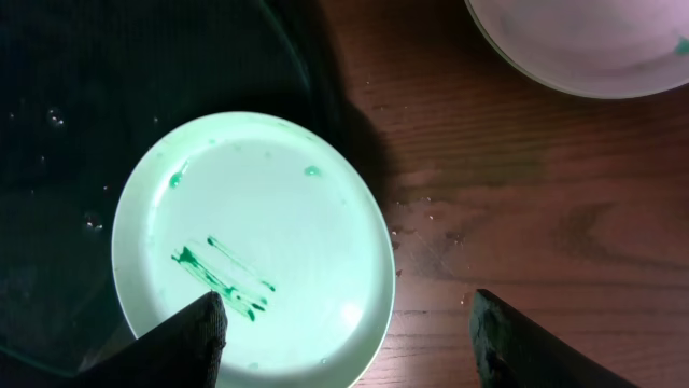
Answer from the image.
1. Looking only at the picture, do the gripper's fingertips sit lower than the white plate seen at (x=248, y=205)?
yes
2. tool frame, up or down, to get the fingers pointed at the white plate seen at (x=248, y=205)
down
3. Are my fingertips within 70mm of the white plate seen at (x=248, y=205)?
no
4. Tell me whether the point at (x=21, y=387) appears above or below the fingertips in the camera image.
below
